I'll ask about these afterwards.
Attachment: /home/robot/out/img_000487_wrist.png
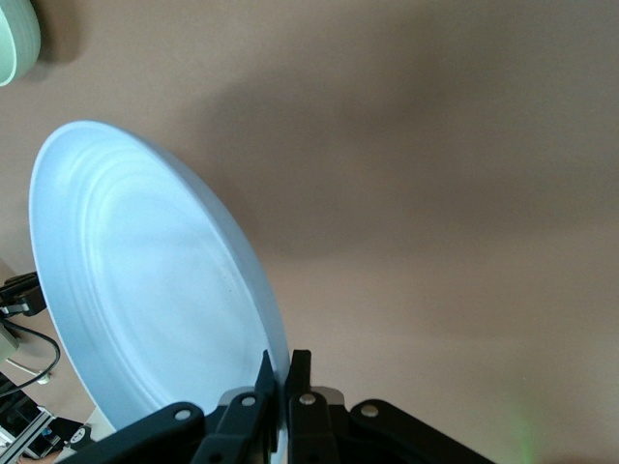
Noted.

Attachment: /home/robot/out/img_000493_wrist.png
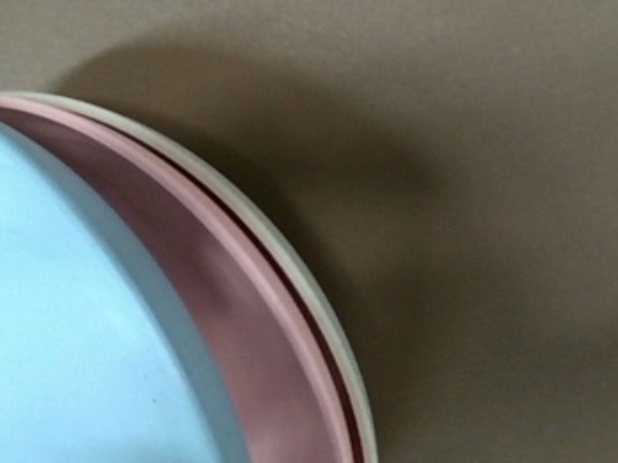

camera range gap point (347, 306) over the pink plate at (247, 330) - 3 centimetres
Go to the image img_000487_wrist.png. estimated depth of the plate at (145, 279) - 23 centimetres
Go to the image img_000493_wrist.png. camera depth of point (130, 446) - 20 centimetres
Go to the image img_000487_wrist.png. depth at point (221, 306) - 21 centimetres
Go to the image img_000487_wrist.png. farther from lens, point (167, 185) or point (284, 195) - point (284, 195)
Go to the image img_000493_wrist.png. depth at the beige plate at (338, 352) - 17 centimetres
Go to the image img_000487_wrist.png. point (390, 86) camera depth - 34 centimetres
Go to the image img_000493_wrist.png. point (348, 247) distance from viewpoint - 19 centimetres
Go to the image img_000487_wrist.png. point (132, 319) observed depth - 24 centimetres
